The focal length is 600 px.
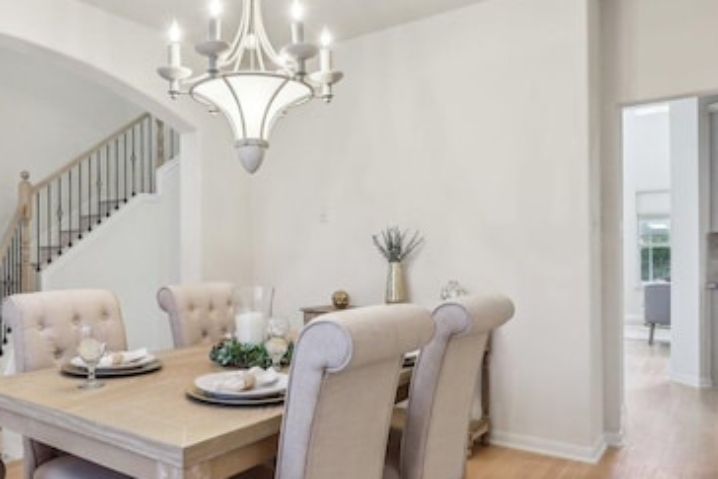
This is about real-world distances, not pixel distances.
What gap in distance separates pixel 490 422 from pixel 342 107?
7.66ft

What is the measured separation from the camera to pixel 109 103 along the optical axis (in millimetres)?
6980

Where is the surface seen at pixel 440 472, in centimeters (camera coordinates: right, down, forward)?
(27, 79, 209)

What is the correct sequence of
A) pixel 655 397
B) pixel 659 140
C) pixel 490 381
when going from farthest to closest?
1. pixel 659 140
2. pixel 655 397
3. pixel 490 381

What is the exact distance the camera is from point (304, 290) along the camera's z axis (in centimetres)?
449

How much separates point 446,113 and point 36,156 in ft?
15.5

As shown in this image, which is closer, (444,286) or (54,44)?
(54,44)

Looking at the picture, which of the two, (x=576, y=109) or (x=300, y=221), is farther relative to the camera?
(x=300, y=221)

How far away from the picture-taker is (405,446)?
1.96 metres

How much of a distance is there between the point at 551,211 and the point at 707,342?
2966mm

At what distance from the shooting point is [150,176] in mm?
6357

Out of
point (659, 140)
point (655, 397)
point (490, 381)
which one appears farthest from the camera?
point (659, 140)

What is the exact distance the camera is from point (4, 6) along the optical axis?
9.79ft

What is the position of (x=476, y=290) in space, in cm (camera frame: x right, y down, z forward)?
(70, 32, 387)

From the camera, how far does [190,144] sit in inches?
168

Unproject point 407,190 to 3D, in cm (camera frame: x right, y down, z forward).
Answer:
(30, -33, 411)

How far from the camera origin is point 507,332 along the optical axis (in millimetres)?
3821

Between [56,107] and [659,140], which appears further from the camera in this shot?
[659,140]

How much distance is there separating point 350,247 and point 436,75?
50.3 inches

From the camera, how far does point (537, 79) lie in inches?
147

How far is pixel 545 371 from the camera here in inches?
146

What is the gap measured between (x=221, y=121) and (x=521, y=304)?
250 cm

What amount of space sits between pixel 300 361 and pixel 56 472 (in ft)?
3.56
